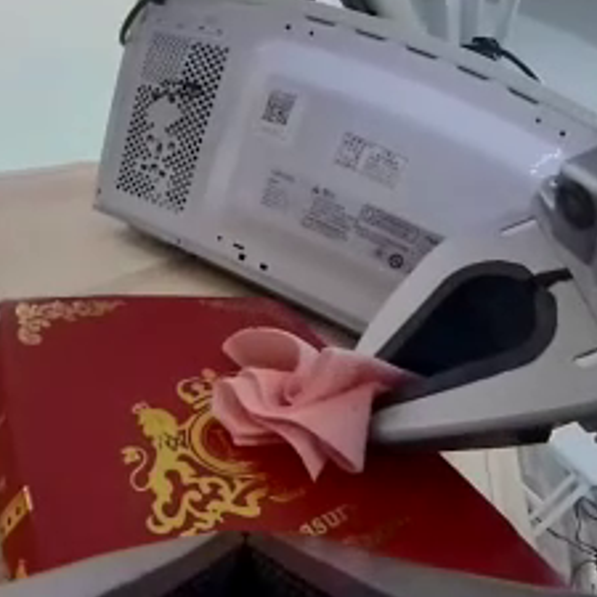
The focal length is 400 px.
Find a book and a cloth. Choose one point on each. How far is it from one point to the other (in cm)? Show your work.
Book: at (88, 412), depth ≈ 14.0 cm
Cloth: at (295, 401), depth ≈ 14.9 cm
Gap across the image ≈ 7.6 cm
Depth gap = 14.9 − 14.0 = 0.9 cm
Total distance = √(gap across the image² + depth gap²) = √(7.6² + 0.9²) = 7.7 cm
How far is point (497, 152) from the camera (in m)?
0.233
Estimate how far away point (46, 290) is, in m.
0.285
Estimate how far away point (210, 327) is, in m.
0.199
